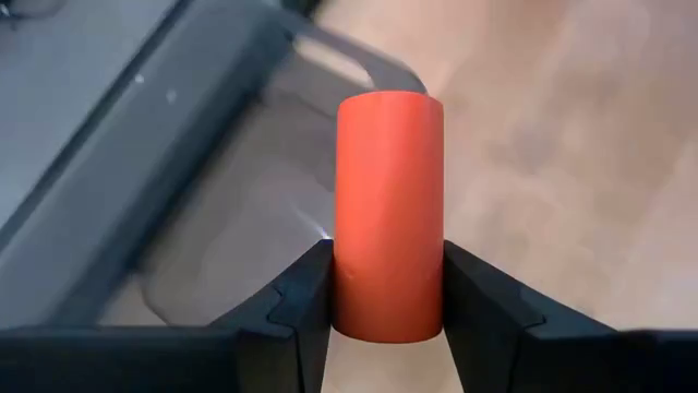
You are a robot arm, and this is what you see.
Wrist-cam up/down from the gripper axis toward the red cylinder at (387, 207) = Up
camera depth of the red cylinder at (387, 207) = 3 in
